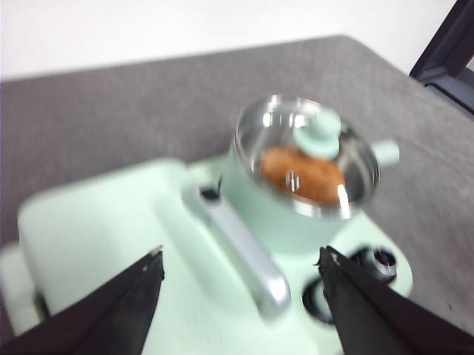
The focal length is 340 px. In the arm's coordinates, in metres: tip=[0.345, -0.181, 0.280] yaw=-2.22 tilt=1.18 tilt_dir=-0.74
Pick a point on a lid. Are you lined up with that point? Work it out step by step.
Lid: at (304, 154)
Spot straight below the gripper: below the picture
Gap right in the picture: about 0.079 m
Gap up in the picture: about 0.184 m
Picture right, in the arm's axes = (cos(yaw), sin(yaw)) = (cos(-2.22), sin(-2.22)) = (-0.605, -0.797)
Picture up, in the arm's axes = (-sin(yaw), cos(yaw)) = (0.797, -0.605)
Move = gap right * picture right + gap up * picture up = 0.079 * (-0.605, -0.797) + 0.184 * (0.797, -0.605) = (0.099, -0.174) m
Target = tip + move = (0.345, -0.181) + (0.099, -0.174) = (0.444, -0.355) m
Distance to move = sqrt(0.099^2 + (-0.174)^2) = 0.200 m
Lined up (within 0.02 m)? 0.200 >= 0.02, so no
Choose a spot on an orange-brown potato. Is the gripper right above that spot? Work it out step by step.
Orange-brown potato: at (321, 177)
Spot straight below the gripper: below the picture
Gap right in the picture: about 0.098 m
Gap up in the picture: about 0.169 m
Picture right, in the arm's axes = (cos(yaw), sin(yaw)) = (cos(-2.22), sin(-2.22)) = (-0.605, -0.797)
Picture up, in the arm's axes = (-sin(yaw), cos(yaw)) = (0.797, -0.605)
Move = gap right * picture right + gap up * picture up = 0.098 * (-0.605, -0.797) + 0.169 * (0.797, -0.605) = (0.075, -0.180) m
Target = tip + move = (0.345, -0.181) + (0.075, -0.180) = (0.420, -0.361) m
Distance to move = sqrt(0.075^2 + (-0.180)^2) = 0.195 m
Lined up (within 0.02 m)? 0.195 >= 0.02, so no
